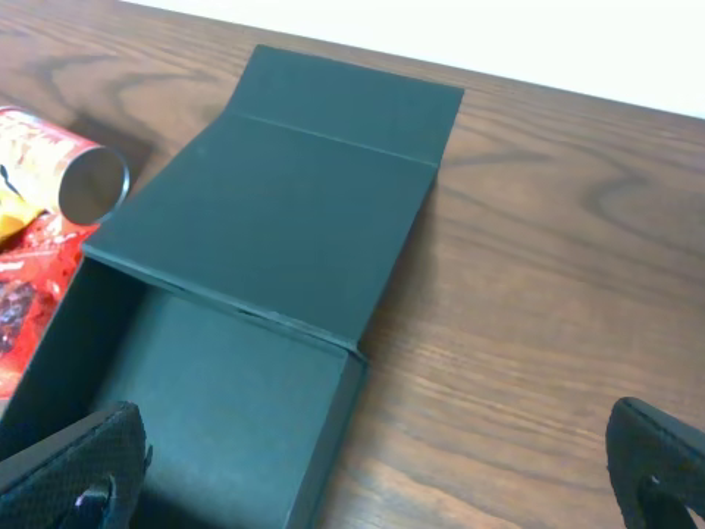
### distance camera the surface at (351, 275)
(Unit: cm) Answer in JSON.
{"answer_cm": 31.2}

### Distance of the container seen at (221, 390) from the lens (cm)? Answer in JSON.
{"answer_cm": 36.4}

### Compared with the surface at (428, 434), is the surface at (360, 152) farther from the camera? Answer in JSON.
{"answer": true}

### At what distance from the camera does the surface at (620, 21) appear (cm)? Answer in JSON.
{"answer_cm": 33.7}

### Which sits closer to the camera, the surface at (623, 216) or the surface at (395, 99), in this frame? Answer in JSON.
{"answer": "surface at (623, 216)"}

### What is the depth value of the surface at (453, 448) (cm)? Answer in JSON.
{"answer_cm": 33.0}

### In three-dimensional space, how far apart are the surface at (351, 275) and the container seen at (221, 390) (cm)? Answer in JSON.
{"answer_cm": 14.2}

